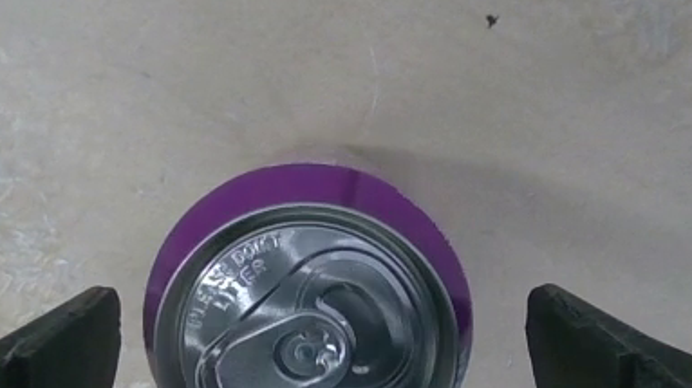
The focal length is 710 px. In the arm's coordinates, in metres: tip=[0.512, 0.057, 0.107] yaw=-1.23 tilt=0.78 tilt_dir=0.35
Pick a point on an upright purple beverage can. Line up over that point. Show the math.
Upright purple beverage can: at (309, 345)
Going straight down, the gripper lands at: (322, 299)
Error right in the image ≈ -0.002 m
Error up in the image ≈ -0.002 m
Image right, in the arm's axes = (cos(yaw), sin(yaw)) = (cos(-1.23), sin(-1.23)) = (0.334, -0.942)
Image up, in the arm's axes = (-sin(yaw), cos(yaw)) = (0.942, 0.334)
Move = error right · image right + error up · image up = -0.002 · (0.334, -0.942) + (-0.002) · (0.942, 0.334) = (-0.003, 0.001) m
Target = tip + move = (0.512, 0.057) + (-0.003, 0.001) = (0.509, 0.058) m
Length of the move = √((-0.003)² + 0.001²) = 0.003 m
Lined up already (within 0.02 m)? 0.003 < 0.02, so yes
